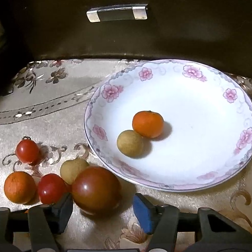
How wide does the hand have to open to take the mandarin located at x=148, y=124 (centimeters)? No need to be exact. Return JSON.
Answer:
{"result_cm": 3}
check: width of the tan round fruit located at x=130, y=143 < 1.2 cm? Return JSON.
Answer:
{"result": false}
